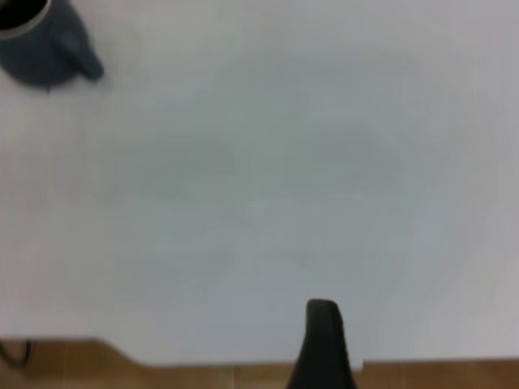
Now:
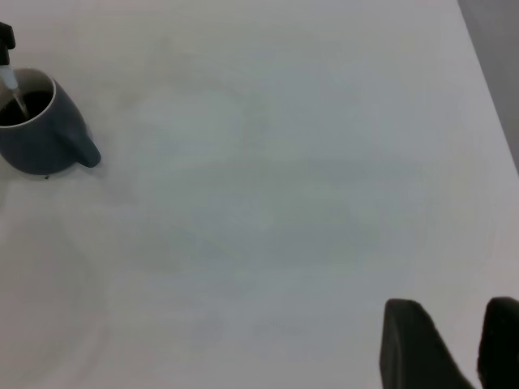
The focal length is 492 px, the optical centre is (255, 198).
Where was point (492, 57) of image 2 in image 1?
out of view
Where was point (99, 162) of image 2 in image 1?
[102, 73]
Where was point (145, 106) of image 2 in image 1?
[151, 10]
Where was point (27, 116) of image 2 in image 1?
[22, 21]
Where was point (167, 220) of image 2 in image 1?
[175, 139]
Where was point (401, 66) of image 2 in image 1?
out of view
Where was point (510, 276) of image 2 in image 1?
out of view
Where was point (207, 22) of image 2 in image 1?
out of view
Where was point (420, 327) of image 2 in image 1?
on the gripper
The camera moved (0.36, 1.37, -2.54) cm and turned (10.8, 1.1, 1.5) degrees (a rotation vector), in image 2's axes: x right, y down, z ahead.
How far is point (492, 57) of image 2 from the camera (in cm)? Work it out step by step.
Same point in image 1: out of view, so can't triangulate
Depth ~ 82.0 cm
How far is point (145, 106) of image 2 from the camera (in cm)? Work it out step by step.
Same point in image 1: (151, 10)
Lens distortion: small
With the camera's turn undone = (151, 10) rotated by (-10.8, -1.1, -1.5) degrees = (143, 112)
Disparity in y = 112 - 106 = 6 px, too small to triangulate
Depth ~ 59.6 cm
